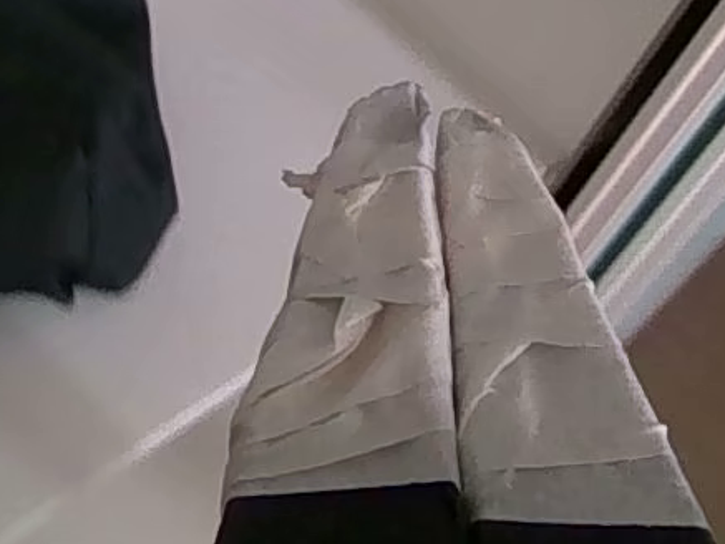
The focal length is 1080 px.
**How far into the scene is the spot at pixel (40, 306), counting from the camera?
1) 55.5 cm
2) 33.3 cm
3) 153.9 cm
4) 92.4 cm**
1)

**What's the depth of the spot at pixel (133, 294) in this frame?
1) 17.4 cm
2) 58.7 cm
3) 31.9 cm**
2)

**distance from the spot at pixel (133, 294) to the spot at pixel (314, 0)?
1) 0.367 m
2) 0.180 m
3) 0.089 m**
1)

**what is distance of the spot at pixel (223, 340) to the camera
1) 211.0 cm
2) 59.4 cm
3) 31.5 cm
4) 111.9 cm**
2)

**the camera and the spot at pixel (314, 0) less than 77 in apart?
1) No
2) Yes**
2)

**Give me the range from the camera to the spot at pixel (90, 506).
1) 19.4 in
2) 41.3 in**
1)

